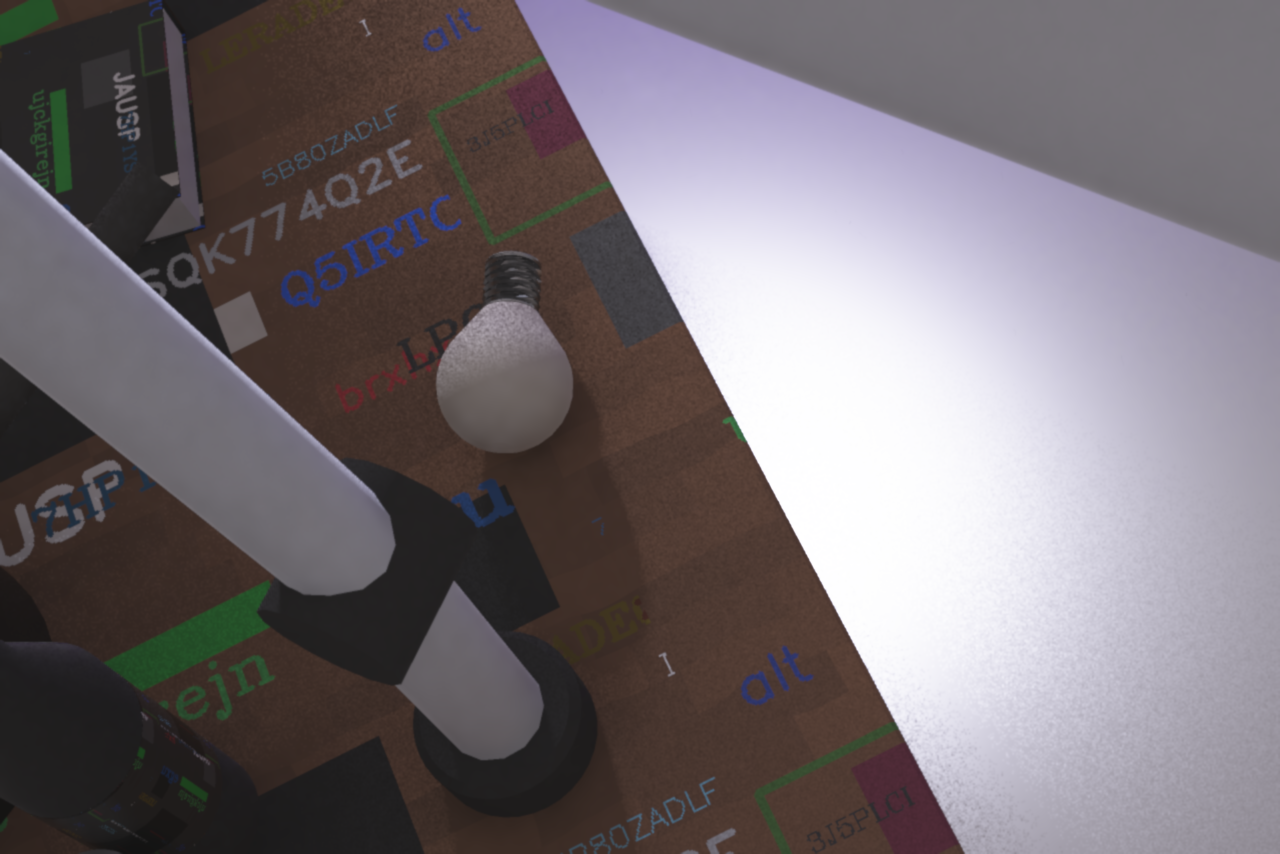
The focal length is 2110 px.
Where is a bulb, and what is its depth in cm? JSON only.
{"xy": [506, 364], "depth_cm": 88.2}
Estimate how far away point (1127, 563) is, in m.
1.813
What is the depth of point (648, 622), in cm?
87.9
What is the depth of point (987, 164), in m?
2.015
